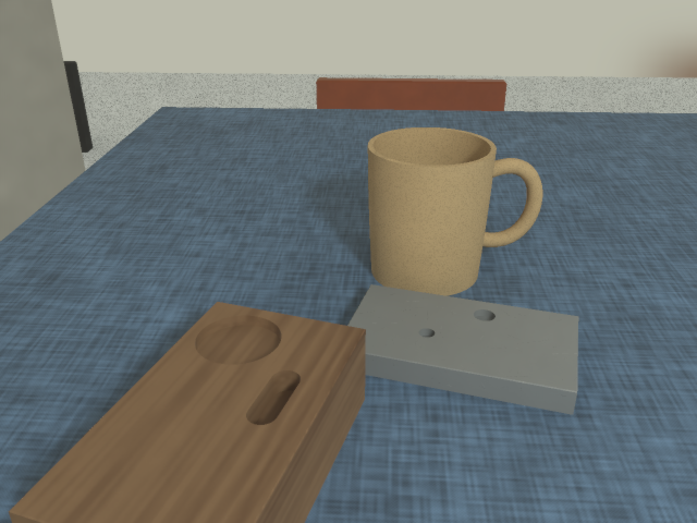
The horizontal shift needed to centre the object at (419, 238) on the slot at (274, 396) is 200 millimeters.
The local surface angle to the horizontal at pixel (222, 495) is 0°.
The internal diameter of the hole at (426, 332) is 9 millimeters.
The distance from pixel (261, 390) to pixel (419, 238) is 162 millimeters.
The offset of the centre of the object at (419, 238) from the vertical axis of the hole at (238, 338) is 174 millimeters.
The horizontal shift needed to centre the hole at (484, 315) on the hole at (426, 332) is 38 millimeters.
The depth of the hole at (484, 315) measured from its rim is 4 millimeters.
